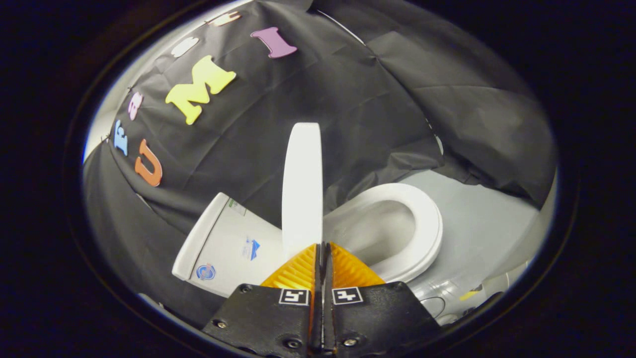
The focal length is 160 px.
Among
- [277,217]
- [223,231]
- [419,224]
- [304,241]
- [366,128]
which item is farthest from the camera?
[277,217]

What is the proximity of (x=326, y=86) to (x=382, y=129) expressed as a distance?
45.5 centimetres

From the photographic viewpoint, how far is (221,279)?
0.238 m

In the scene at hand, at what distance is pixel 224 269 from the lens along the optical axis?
0.889 feet

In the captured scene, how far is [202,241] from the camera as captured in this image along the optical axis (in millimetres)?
282

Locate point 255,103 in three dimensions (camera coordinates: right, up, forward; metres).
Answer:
(-0.356, 0.468, 0.696)

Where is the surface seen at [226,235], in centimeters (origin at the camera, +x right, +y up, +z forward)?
(-26.7, -17.4, 36.3)

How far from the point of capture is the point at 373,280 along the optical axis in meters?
0.079

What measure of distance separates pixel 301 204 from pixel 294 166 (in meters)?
0.044

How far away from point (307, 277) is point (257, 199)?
1006 millimetres

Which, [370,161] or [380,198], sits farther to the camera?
[370,161]

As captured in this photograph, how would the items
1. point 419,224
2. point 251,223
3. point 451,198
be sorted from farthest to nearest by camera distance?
point 451,198
point 251,223
point 419,224

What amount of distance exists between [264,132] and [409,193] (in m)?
0.773

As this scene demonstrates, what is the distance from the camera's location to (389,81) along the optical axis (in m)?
0.634

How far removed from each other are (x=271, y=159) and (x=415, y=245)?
0.855 meters

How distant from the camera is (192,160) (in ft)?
2.348

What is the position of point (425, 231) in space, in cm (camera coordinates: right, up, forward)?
(22.6, -12.8, 28.0)

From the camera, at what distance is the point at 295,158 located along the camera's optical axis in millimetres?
159

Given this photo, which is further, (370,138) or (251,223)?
(370,138)

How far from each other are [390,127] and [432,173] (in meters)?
0.436

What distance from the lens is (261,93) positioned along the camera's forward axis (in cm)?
67.6

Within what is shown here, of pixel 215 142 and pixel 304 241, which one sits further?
pixel 215 142

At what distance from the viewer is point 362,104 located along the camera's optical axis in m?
0.812
